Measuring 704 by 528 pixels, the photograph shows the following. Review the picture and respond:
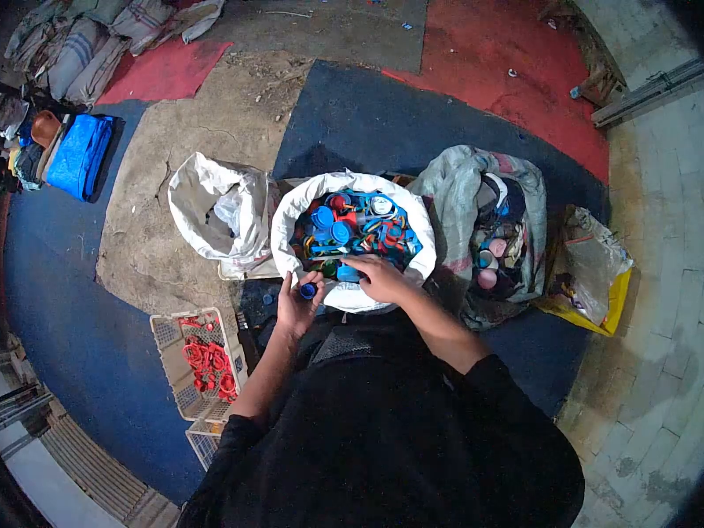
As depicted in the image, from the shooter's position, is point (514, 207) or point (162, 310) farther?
point (162, 310)

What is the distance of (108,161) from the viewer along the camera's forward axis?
48.29 inches

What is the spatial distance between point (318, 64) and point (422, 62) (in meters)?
0.681

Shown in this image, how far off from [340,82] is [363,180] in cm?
117.2

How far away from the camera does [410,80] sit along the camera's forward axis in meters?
1.383

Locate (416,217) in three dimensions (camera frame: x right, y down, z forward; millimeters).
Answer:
(152, -110, 622)

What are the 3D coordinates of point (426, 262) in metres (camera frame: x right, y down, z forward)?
(0.175, -0.004, 0.620)

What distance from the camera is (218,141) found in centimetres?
132.2

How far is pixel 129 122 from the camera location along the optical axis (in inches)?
47.51

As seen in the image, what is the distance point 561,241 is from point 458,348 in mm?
817

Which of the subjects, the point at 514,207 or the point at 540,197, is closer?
the point at 540,197

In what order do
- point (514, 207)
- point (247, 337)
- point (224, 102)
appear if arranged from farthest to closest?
point (224, 102)
point (247, 337)
point (514, 207)

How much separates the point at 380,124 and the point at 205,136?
3.407 feet

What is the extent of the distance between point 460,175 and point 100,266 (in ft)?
7.405

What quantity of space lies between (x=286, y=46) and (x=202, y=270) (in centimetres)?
154.6

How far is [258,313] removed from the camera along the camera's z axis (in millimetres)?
1448

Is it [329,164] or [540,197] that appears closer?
[540,197]

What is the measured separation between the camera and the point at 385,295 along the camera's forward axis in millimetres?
556

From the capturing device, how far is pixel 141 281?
4.405 ft

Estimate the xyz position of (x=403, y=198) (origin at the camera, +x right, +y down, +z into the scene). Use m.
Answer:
(0.123, -0.156, 0.622)

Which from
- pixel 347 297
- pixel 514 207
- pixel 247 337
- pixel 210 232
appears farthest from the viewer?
pixel 247 337

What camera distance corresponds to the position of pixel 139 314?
1388 millimetres

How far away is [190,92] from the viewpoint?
4.154 ft
